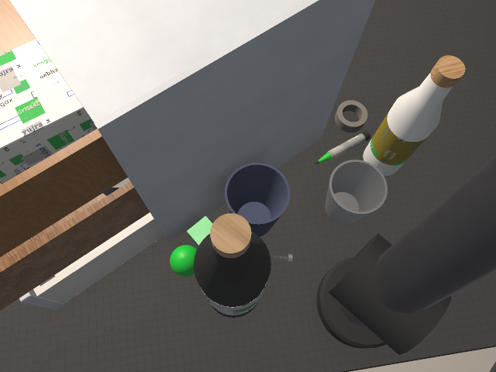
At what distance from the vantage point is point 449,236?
331mm

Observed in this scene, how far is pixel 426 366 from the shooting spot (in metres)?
1.175

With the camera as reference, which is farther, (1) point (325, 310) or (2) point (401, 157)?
(2) point (401, 157)

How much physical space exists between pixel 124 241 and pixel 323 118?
31.9cm

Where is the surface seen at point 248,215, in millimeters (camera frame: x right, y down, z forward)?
(1, 43, 624)

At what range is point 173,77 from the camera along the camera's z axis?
316 mm

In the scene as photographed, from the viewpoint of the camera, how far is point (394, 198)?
25.32 inches

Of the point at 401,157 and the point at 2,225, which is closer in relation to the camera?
the point at 2,225

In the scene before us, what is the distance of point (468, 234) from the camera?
1.033 feet

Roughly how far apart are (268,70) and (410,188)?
366 mm

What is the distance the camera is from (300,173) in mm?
654

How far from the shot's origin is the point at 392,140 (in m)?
0.564

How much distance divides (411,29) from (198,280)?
61.8 centimetres

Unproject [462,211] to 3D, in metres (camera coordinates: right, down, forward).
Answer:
(0.160, 0.019, 0.317)

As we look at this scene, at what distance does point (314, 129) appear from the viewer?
619mm

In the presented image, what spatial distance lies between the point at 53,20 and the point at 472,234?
1.179 ft

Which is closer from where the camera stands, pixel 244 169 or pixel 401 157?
pixel 244 169
